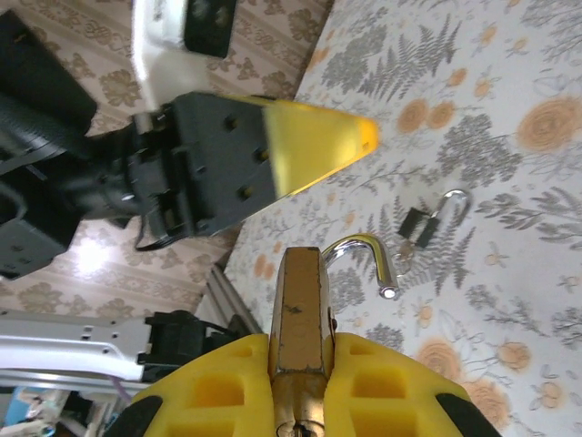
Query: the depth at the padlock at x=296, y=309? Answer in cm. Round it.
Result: 8 cm from the camera.
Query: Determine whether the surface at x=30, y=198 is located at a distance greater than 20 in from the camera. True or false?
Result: false
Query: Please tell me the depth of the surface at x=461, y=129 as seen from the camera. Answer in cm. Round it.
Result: 32 cm.
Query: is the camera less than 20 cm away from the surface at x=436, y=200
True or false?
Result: false
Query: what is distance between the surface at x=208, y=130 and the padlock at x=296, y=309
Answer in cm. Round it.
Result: Just about 9 cm.
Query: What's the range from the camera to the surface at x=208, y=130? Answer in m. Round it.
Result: It's roughly 0.14 m from the lens.
